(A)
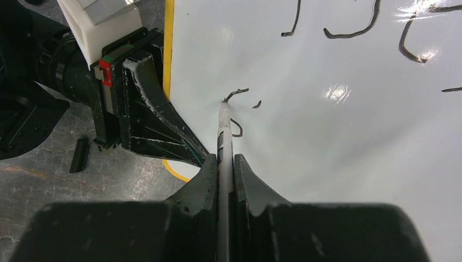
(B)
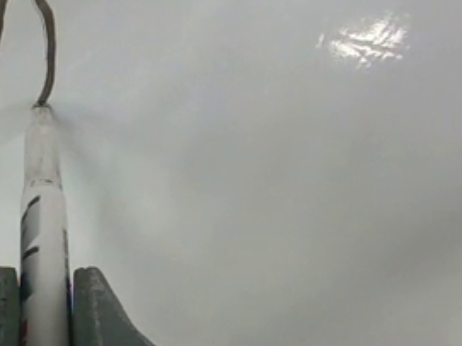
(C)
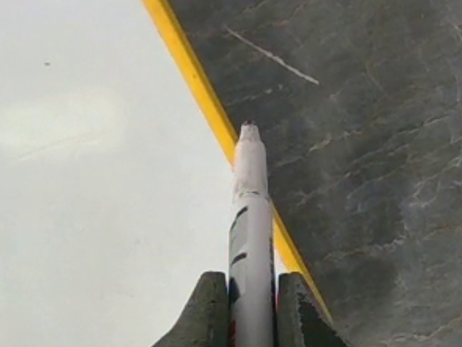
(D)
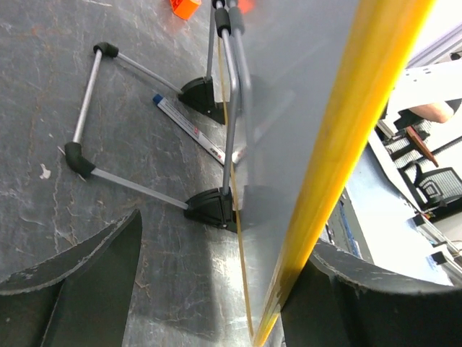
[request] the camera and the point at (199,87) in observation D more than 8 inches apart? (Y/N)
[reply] Y
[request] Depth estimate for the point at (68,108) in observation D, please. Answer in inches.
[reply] 8.9 inches
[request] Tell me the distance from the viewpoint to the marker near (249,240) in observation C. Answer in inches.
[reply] 5.8 inches
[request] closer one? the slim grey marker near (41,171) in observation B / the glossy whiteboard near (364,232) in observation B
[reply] The slim grey marker
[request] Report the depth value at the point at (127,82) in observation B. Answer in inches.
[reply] 6.7 inches
